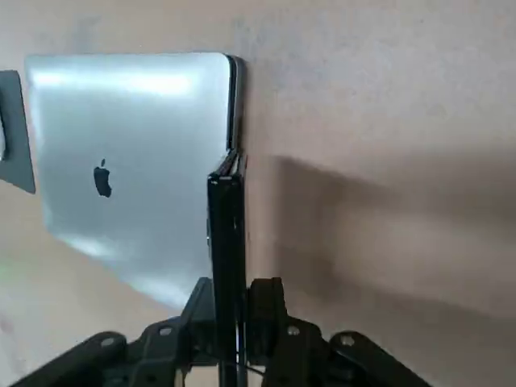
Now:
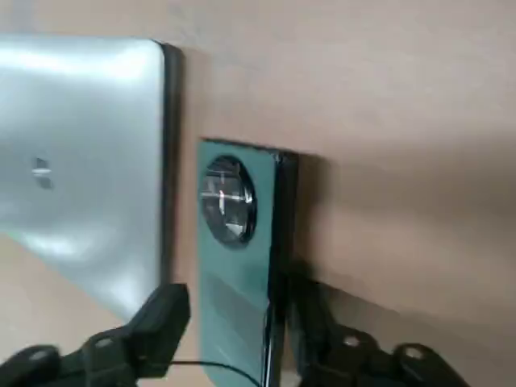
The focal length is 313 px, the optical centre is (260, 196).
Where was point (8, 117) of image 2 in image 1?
[66, 131]
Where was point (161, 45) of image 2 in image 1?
[229, 59]
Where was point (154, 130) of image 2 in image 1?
[218, 137]
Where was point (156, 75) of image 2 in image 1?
[223, 86]
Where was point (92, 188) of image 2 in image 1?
[149, 195]
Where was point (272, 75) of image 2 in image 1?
[339, 83]
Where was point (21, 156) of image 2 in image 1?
[77, 166]
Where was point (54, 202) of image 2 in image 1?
[108, 210]
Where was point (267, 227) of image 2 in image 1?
moved
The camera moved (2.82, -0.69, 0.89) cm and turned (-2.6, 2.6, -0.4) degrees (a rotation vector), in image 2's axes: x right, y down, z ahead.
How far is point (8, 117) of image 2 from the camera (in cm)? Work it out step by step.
In image 1: (66, 131)
Lens distortion: small
Corrected for the turn = (66, 131) rotated by (2.6, -2.6, 0.4) degrees = (44, 112)
Shift in x = 44 - 8 = 36 px
Pixels from centre = 44 - 260 = -216 px
Depth = (focal length × move right - pixels from centre × move ahead) / shift = (313 × 2.82 - (-216) × 0.89) / 36 = (882.66 - (-192.24)) / 36 = 1074.9 / 36 = 29.9 cm
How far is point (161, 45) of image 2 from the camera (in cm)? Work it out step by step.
In image 1: (229, 59)
Lens distortion: small
Corrected for the turn = (229, 59) rotated by (2.6, -2.6, 0.4) degrees = (215, 41)
Shift in x = 215 - 161 = 54 px
Pixels from centre = 215 - 260 = -45 px
Depth = (focal length × move right - pixels from centre × move ahead) / shift = (313 × 2.82 - (-45) × 0.89) / 54 = (882.66 - (-40.05)) / 54 = 922.71 / 54 = 17.1 cm
